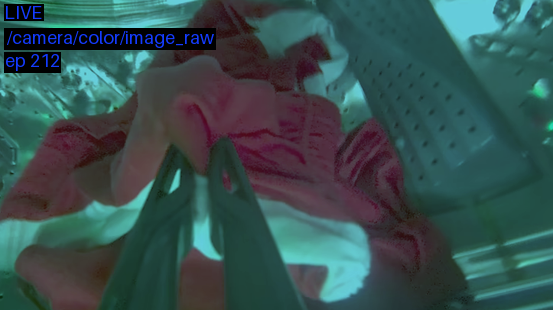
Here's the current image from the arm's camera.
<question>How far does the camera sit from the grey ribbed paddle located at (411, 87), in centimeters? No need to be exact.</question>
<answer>25</answer>
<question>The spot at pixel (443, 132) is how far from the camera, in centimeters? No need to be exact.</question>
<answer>23</answer>
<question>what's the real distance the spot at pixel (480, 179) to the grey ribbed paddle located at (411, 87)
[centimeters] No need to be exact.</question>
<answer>7</answer>
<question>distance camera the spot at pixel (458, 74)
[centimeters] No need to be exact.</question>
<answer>23</answer>
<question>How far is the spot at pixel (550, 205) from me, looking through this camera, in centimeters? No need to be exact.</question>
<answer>22</answer>
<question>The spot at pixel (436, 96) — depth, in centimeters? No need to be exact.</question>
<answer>24</answer>
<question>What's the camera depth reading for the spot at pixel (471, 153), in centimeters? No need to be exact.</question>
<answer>22</answer>
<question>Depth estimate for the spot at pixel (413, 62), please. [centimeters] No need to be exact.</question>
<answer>25</answer>
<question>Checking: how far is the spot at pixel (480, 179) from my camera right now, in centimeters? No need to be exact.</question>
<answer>22</answer>
